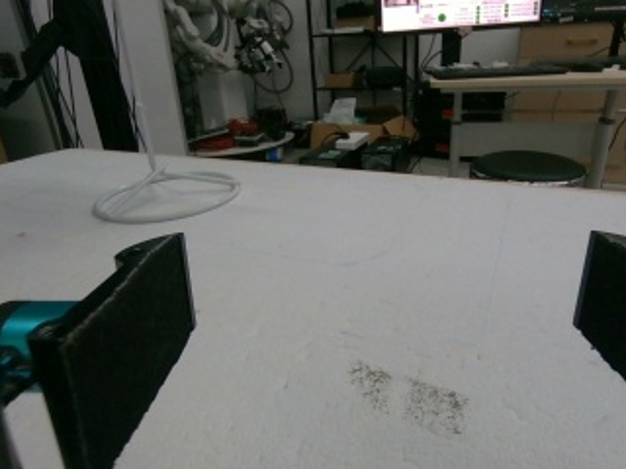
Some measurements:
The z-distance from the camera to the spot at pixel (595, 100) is two hundred one centimetres.
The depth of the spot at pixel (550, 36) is one hundred ninety-nine centimetres.
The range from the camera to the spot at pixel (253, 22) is two hundred seventy-eight centimetres.
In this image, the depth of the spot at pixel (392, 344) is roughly twenty centimetres.
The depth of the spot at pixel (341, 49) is three hundred sixteen centimetres.
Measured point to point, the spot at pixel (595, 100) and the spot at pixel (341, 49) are one hundred eighty centimetres apart.
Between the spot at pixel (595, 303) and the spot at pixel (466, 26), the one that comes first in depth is the spot at pixel (595, 303).
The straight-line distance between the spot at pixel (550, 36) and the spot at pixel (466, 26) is seventy-seven centimetres.
